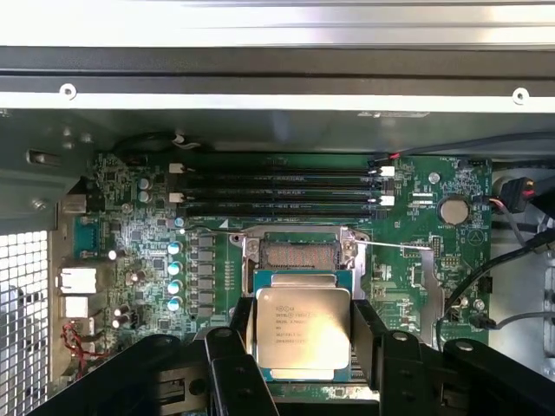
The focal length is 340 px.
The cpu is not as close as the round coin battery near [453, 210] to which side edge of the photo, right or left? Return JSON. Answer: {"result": "right"}
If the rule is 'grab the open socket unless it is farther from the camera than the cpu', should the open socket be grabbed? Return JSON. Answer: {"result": "no"}
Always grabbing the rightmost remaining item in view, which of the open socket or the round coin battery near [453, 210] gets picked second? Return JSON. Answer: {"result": "the open socket"}
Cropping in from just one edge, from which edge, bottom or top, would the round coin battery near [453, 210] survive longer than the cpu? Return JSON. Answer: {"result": "bottom"}
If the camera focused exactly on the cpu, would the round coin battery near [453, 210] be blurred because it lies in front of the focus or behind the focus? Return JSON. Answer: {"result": "behind the focus"}
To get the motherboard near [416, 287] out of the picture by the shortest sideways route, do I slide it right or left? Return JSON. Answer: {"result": "right"}
